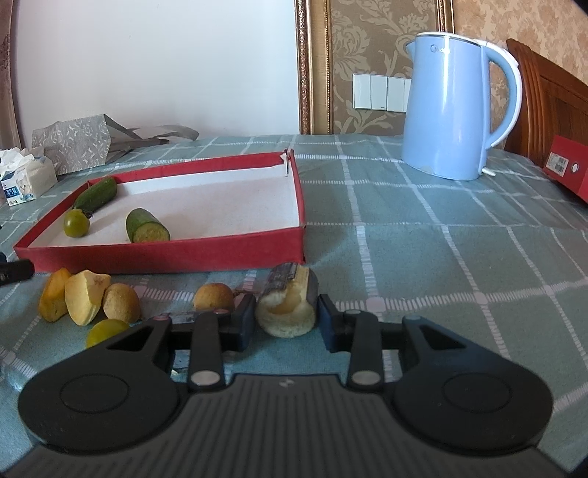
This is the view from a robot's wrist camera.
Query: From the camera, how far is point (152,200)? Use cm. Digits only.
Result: 32.8
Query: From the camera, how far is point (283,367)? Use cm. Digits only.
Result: 14.1
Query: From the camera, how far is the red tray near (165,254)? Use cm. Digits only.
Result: 19.3
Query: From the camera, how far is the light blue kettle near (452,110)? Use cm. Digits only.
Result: 32.7
